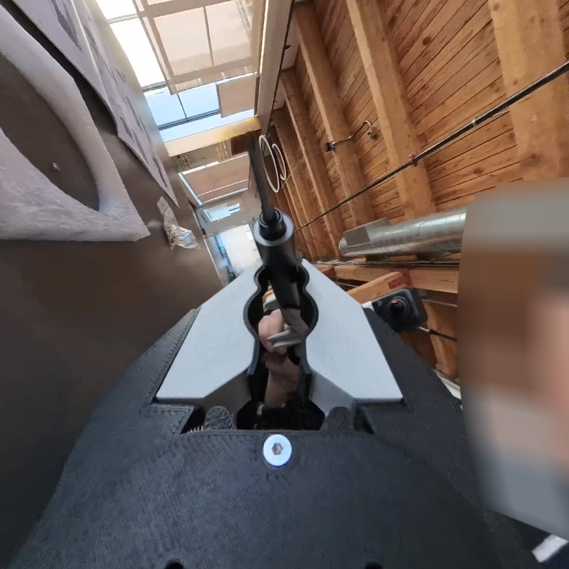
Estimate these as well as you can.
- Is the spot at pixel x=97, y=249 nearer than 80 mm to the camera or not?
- no
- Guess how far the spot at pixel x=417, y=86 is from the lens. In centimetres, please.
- roughly 246.3 cm
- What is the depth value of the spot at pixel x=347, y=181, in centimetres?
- roughly 383.7 cm
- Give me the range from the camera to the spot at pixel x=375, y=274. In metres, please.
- roughly 3.486 m
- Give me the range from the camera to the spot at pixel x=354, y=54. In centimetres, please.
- roughly 310.8 cm
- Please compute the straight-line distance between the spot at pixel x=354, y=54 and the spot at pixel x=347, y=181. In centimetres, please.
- roughly 153.7 cm
